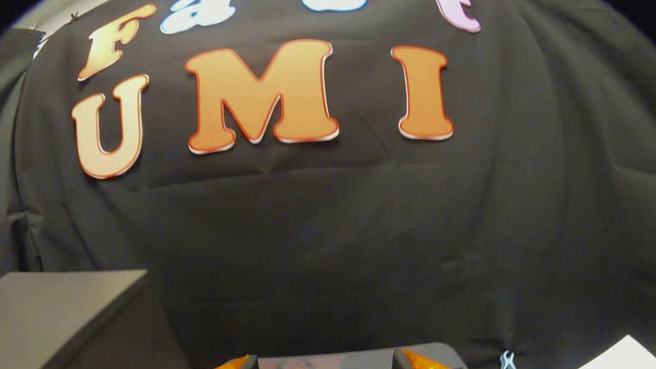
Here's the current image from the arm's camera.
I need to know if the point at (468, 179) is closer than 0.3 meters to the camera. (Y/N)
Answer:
N
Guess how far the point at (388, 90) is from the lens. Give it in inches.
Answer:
26.8 inches, roughly.
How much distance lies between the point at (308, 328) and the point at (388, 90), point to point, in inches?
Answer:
Roughly 30.7 inches in a straight line.
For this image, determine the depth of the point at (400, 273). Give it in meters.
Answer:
The depth is 0.710 meters.
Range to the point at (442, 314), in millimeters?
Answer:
Approximately 734 millimeters.
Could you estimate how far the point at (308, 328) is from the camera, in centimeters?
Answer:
The point at (308, 328) sits about 69.3 centimeters away.
